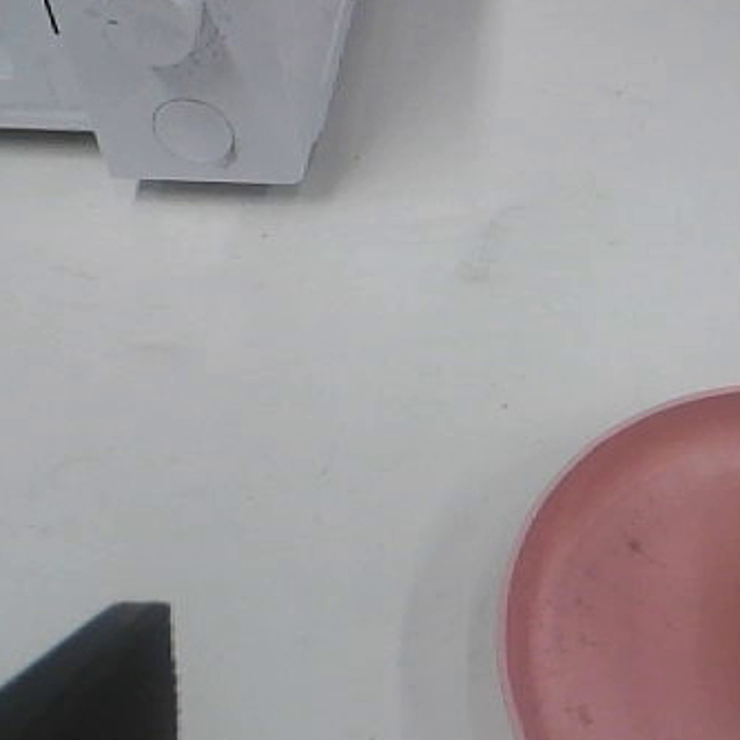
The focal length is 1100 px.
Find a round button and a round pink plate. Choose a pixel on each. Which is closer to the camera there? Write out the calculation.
Round button: at (151, 3), depth ~ 43.6 cm
Round pink plate: at (654, 714), depth ~ 36.2 cm
Depths: 36.2 < 43.6
Closer: round pink plate
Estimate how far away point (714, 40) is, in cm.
63.1
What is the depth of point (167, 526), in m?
0.421
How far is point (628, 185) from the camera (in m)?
0.550
